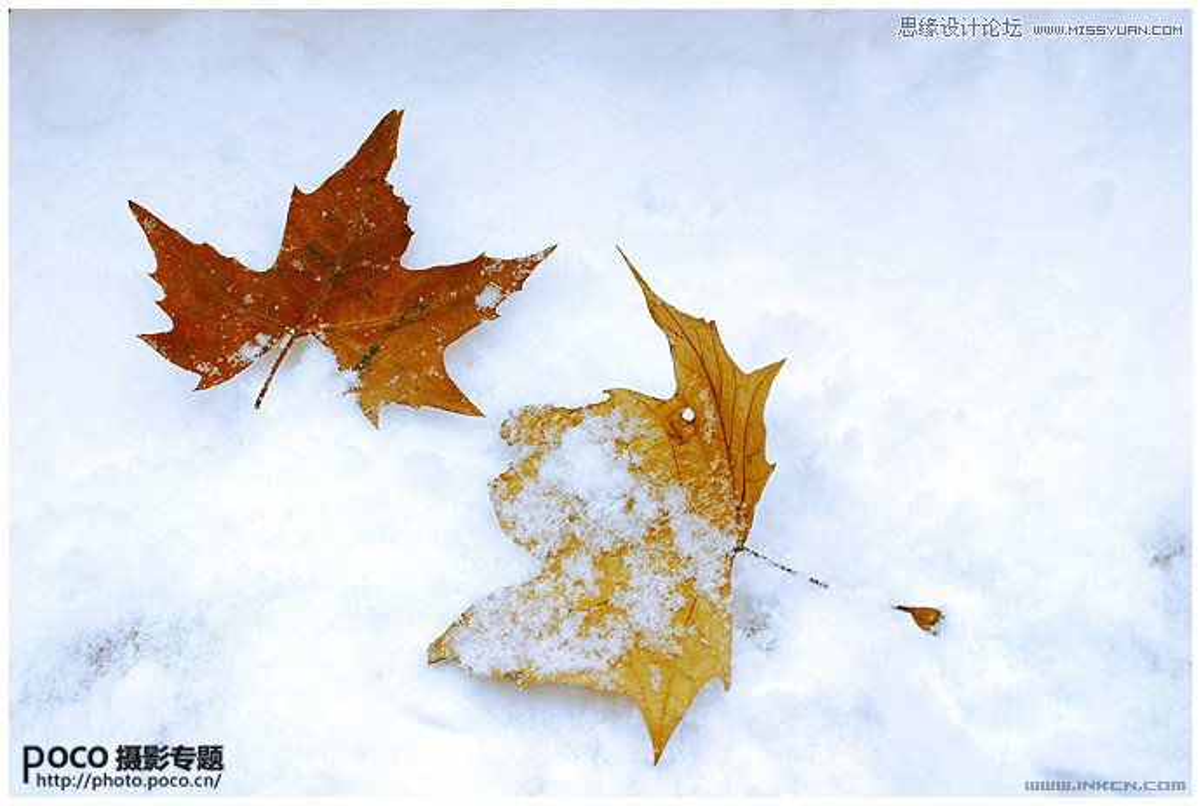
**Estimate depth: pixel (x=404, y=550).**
around 55.1 centimeters

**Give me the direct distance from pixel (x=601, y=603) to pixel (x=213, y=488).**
around 14.6 centimeters

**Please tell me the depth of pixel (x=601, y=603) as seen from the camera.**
around 52.5 centimeters

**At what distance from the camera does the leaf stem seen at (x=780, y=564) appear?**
around 54.4 centimeters

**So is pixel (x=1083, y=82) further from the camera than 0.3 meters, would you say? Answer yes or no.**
yes

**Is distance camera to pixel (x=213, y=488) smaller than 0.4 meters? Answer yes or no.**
no

